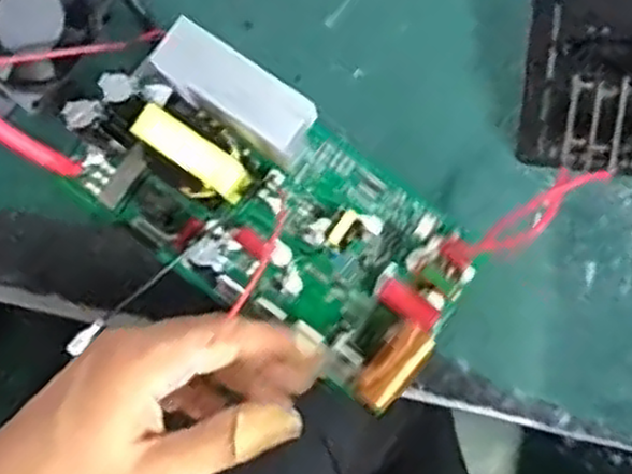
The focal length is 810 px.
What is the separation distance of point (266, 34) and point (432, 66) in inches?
3.26

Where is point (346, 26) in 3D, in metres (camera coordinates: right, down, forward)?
(0.015, -0.104, 0.396)

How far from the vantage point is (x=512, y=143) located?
1.265 feet

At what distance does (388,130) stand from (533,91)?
70 millimetres

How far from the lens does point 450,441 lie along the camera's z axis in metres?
0.55

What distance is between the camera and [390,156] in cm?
39.1

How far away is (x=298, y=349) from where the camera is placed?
338 millimetres

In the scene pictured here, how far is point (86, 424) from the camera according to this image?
0.997ft

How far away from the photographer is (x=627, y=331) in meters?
0.38

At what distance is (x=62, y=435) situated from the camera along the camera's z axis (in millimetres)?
302

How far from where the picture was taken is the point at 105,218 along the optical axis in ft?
1.26

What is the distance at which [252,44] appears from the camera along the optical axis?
39.4cm

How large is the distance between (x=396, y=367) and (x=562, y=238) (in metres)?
0.11

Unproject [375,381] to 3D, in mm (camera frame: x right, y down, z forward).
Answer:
(25, 61, 344)

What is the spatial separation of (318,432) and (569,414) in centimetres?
18.0

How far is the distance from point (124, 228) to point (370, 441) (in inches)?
9.22

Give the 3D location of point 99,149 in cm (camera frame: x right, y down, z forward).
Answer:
(-10.3, -4.1, 38.4)
